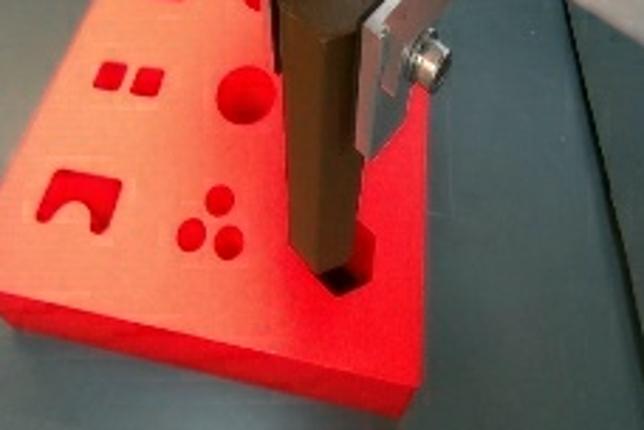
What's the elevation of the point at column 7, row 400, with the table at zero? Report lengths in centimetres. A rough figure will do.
0 centimeters.
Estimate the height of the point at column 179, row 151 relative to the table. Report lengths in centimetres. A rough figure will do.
5 centimeters.
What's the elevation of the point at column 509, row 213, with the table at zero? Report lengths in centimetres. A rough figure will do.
0 centimeters.
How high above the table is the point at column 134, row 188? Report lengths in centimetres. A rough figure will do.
5 centimeters.
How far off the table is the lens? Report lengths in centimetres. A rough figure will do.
25 centimeters.
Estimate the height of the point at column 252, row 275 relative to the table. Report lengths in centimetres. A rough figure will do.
5 centimeters.
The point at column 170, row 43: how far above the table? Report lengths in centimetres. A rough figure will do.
5 centimeters.
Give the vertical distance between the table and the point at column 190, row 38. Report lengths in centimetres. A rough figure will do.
5 centimeters.
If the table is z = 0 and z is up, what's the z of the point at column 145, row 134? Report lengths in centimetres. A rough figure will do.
5 centimeters.
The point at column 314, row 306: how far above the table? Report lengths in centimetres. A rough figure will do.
5 centimeters.
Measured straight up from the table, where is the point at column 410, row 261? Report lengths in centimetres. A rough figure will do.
5 centimeters.
